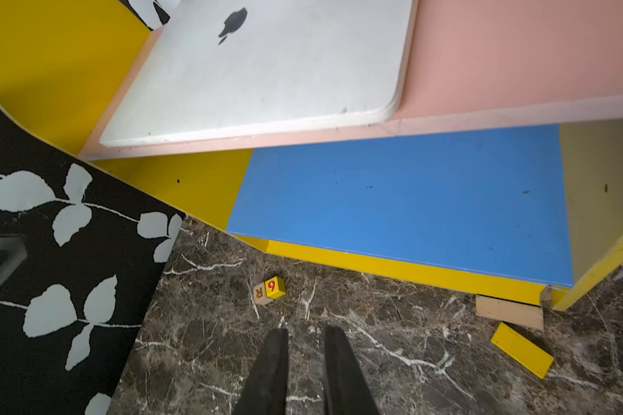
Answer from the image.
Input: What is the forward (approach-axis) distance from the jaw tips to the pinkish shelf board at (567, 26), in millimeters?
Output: 67 mm.
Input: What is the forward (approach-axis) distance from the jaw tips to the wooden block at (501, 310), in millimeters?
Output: 217 mm.
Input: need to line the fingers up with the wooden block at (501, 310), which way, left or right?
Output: Right.
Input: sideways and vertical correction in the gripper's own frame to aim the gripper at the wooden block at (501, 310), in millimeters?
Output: Right: 274 mm, then down: 247 mm.
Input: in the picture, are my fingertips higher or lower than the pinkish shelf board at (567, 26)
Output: Lower.
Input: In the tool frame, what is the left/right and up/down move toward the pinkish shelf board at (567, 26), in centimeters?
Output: Right: 10.6 cm, then up: 8.6 cm.
